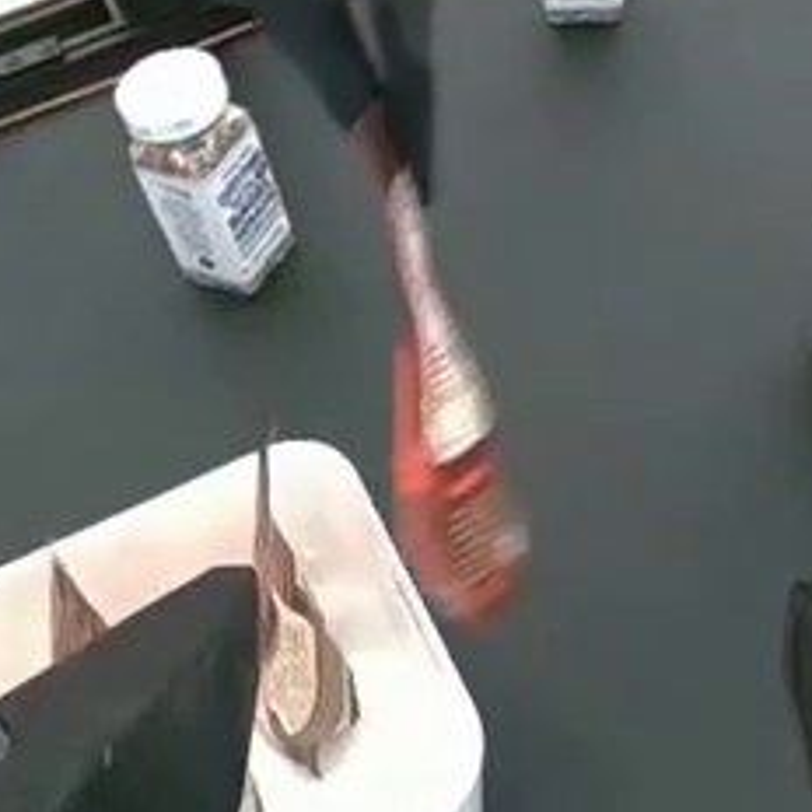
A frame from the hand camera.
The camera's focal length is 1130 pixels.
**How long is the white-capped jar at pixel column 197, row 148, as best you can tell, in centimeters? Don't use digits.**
eleven centimetres

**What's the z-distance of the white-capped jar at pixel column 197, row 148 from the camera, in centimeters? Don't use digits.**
forty-seven centimetres

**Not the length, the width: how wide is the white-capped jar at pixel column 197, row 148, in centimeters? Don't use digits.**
five centimetres

